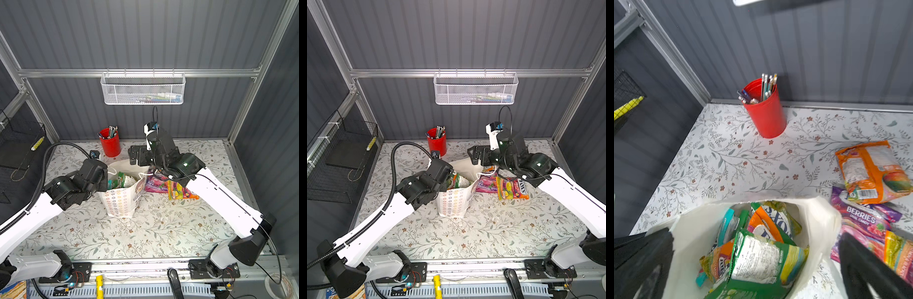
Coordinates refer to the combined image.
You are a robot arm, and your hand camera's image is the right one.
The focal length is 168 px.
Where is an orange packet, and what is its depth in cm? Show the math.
Position in the image: (871, 170)
Edges: (868, 142), (884, 202)
Size in pixels = √((884 − 868)² + (202 − 142)²) = 62 px
Actual size ≈ 14.3 cm
Depth = focal length × actual size / size in pixels = 168 × 14.3 / 62 = 38.7 cm
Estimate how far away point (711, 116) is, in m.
0.745
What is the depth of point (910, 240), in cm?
33.2
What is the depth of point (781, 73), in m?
0.563
